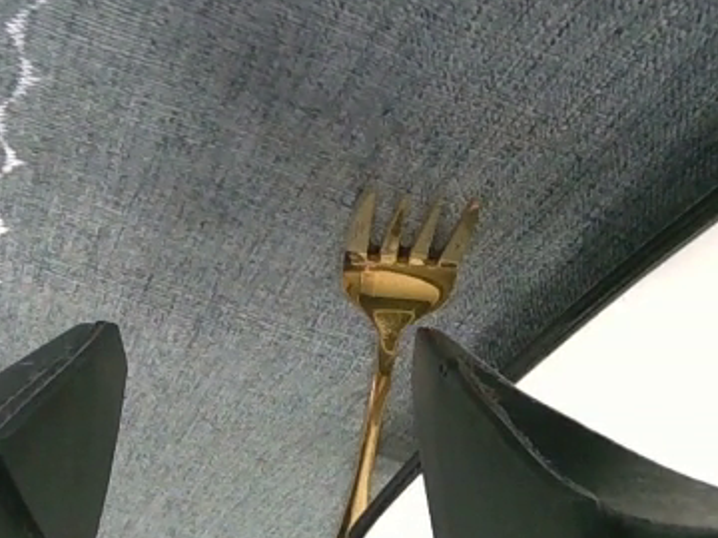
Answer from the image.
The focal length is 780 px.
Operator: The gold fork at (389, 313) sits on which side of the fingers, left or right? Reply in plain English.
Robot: Relative to my fingers, the gold fork at (389, 313) is on my right.
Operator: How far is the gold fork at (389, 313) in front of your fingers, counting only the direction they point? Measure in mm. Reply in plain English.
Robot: Depth-wise, along the approach, the gold fork at (389, 313) lies in front of the fingers by 17 millimetres.
